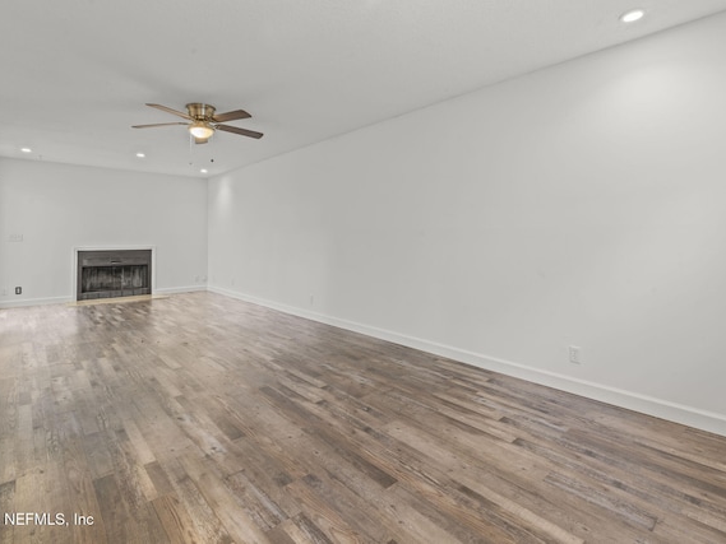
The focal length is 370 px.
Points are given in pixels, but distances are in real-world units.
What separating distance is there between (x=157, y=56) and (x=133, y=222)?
19.2ft

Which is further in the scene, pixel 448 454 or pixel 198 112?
pixel 198 112

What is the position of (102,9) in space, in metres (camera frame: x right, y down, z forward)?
(-1.68, -1.69, 2.39)

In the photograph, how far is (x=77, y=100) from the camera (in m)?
3.87

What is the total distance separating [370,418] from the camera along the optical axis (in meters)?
2.60

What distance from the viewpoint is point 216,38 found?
274 cm

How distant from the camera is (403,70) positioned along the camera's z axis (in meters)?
3.25

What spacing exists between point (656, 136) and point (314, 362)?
133 inches

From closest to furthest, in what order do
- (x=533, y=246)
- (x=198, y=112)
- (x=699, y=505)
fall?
(x=699, y=505), (x=533, y=246), (x=198, y=112)

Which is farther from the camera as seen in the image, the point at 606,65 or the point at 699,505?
the point at 606,65

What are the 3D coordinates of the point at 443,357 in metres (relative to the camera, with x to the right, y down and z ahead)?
(0.86, 0.92, 4.00)

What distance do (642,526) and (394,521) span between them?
109 centimetres

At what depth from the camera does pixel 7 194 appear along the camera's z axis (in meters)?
6.51

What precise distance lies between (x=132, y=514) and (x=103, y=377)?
206 cm

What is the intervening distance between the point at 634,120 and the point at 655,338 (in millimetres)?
1610

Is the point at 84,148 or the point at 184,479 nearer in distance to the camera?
the point at 184,479

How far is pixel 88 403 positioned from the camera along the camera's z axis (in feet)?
9.04

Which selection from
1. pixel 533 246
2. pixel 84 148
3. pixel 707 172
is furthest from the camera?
pixel 84 148

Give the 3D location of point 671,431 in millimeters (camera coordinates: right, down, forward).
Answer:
(2065, 1067, 2500)

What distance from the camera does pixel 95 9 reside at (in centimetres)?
238

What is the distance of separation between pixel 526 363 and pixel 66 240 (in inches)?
324

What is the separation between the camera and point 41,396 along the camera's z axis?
2.86 meters

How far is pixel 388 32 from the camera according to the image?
2.66 metres
